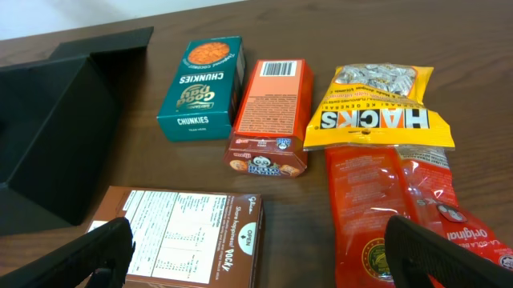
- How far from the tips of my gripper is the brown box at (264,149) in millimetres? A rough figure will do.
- The distance from the fingertips to the brown box at (264,149) is 142 millimetres.
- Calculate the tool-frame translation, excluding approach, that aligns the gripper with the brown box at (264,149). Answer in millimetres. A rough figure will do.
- In gripper coordinates, pointing the fingers straight at the brown box at (264,149) calls for a shift of 9 millimetres right and 31 millimetres down.
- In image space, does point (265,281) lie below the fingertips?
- Yes.
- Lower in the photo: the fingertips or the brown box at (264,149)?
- The fingertips are lower in the photo.
